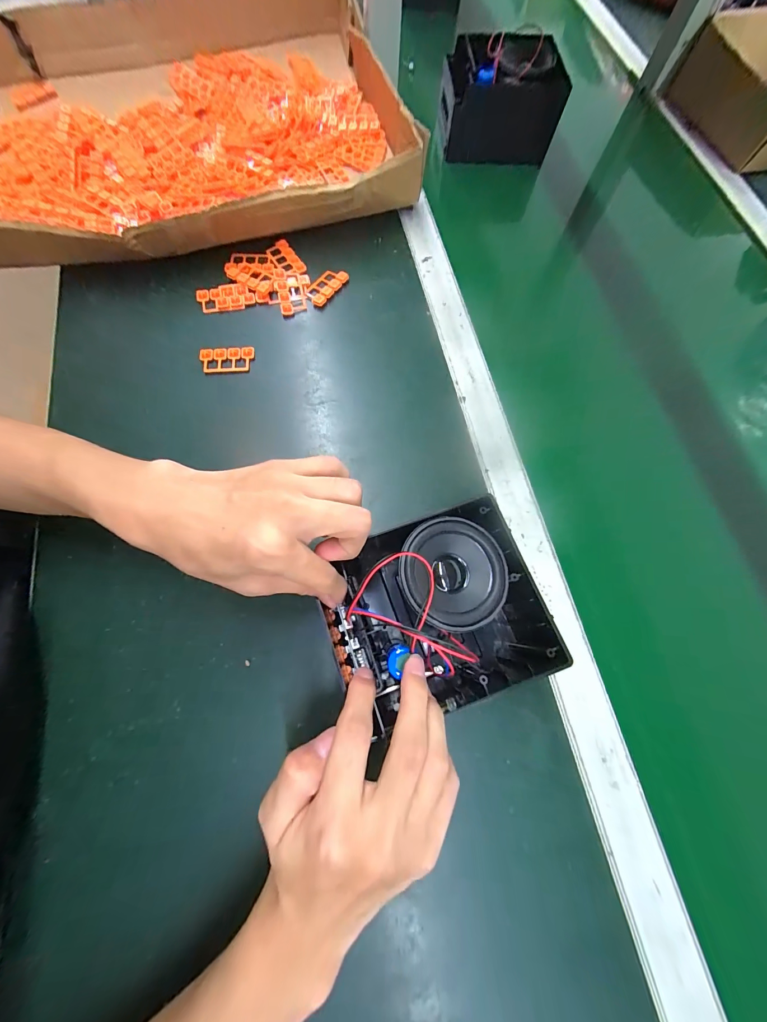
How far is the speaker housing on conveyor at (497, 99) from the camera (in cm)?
48.0
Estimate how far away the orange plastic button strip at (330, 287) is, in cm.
38.7
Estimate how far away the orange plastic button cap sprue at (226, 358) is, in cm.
35.3
